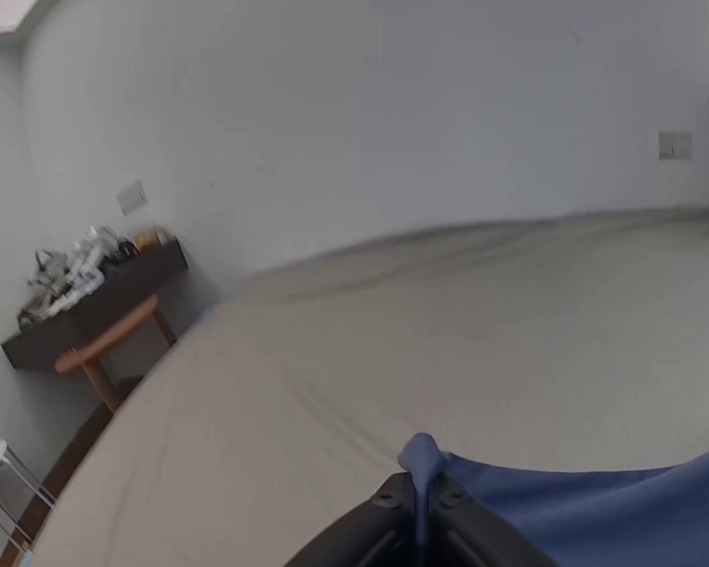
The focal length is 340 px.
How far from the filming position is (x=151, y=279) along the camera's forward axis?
1.20m

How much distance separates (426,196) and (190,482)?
104.6 cm

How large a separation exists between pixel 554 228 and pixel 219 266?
1.27 m

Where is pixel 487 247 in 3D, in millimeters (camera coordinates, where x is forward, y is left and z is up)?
(922, -373, 109)

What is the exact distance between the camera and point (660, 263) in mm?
588

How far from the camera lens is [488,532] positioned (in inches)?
2.43

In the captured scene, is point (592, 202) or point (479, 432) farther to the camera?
point (592, 202)

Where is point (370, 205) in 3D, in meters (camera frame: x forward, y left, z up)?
(1.189, -0.051, 0.272)

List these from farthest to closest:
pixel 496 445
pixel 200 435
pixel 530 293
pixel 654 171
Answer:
pixel 654 171
pixel 530 293
pixel 200 435
pixel 496 445

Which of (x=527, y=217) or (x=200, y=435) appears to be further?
(x=527, y=217)

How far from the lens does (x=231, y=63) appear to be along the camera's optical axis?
3.475 feet

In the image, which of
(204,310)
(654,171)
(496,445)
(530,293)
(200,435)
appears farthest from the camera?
(204,310)

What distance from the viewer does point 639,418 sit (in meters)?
0.29

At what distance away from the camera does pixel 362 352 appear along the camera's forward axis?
24.37 inches

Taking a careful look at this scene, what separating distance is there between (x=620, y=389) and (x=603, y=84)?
3.581 ft

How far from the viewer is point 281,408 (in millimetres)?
538

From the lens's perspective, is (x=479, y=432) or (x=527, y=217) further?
(x=527, y=217)

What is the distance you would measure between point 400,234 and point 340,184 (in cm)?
27.7

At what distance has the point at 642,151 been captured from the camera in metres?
0.88

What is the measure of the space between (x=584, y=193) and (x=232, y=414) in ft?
4.09

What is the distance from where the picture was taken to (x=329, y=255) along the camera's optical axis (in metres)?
1.25

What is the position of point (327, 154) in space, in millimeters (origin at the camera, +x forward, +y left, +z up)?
(1143, 104, 446)

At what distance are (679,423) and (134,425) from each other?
960mm
